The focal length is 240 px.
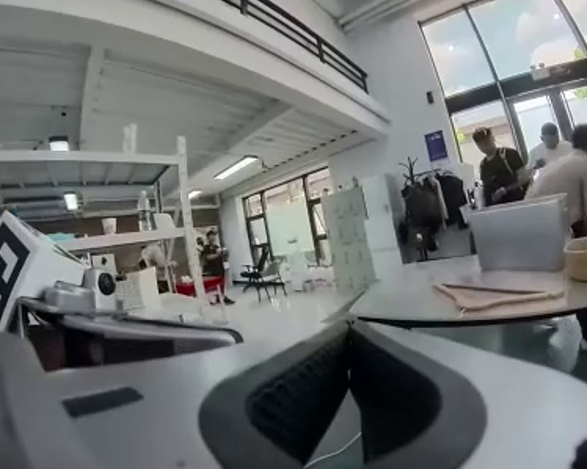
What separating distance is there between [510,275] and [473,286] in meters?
0.166

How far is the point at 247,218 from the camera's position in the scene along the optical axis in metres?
6.551

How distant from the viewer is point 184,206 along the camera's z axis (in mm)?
1441

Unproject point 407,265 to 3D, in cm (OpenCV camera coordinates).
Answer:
(61.2, 18.4, 119.9)

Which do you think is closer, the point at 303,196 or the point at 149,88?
the point at 149,88

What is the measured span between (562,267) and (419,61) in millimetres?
4247

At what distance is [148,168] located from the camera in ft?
4.788

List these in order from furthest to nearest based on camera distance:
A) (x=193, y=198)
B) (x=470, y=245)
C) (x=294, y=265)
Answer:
1. (x=193, y=198)
2. (x=294, y=265)
3. (x=470, y=245)

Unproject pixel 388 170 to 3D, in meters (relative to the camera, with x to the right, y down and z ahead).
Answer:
(1.632, -1.118, 3.798)

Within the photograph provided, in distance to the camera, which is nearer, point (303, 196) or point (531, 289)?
point (531, 289)

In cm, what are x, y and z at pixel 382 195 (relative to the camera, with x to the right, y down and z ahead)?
(138.5, -61.1, 352.0)

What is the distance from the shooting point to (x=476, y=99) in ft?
9.038

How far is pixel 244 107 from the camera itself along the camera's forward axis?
282.2 cm

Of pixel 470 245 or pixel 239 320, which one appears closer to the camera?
pixel 470 245

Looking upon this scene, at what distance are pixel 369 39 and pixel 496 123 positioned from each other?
2.967 meters

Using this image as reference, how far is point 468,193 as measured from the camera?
2776 millimetres

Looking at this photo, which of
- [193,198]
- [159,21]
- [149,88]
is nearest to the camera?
[159,21]

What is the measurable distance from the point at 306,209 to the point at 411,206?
3.003m

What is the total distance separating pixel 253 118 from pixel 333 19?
2.865m

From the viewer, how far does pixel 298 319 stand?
368.5 cm

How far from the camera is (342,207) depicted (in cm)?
412.2

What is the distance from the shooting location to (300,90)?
2.164m

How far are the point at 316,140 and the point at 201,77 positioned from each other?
2.678 metres
